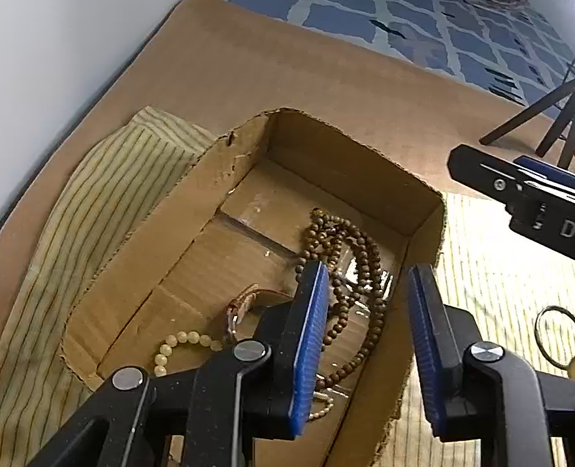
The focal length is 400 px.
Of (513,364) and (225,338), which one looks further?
(225,338)

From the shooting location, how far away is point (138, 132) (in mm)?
348

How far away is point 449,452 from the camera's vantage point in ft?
0.810

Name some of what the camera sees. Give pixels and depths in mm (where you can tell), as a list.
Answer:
- metal ring (560, 334)
- box (234, 179): 328 mm

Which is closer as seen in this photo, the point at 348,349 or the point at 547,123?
the point at 348,349

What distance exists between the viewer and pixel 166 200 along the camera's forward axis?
9.84 inches

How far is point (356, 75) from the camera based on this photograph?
1.664 ft

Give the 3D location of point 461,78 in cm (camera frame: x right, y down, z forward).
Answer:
(30.1, -27.0, 61.8)

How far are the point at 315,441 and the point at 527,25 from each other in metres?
1.352

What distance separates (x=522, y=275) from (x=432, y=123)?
233 mm

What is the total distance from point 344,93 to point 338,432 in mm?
388

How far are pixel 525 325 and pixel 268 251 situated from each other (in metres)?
0.242

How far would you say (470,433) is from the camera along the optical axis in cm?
6.6

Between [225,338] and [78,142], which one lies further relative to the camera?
[78,142]

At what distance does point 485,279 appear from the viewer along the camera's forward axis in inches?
13.66

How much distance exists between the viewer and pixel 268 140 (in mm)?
349

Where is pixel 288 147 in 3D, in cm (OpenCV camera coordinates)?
(0.0, -7.6, 35.1)

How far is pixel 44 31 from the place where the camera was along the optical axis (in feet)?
0.851
